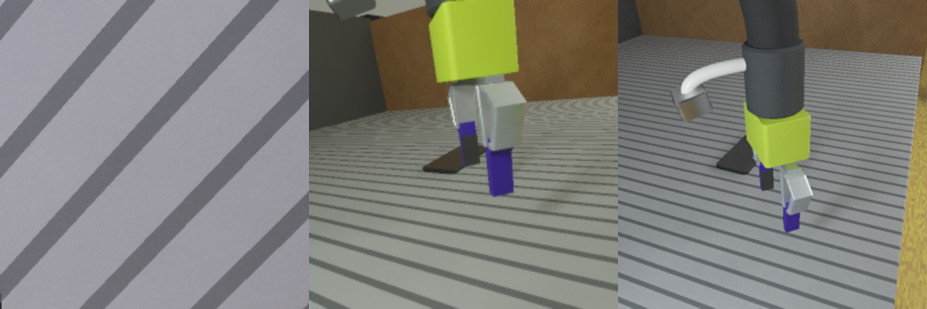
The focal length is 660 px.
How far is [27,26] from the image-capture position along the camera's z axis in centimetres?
21.1

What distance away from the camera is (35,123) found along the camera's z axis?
0.220m

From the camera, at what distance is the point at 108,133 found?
21.9cm

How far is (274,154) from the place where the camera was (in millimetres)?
219
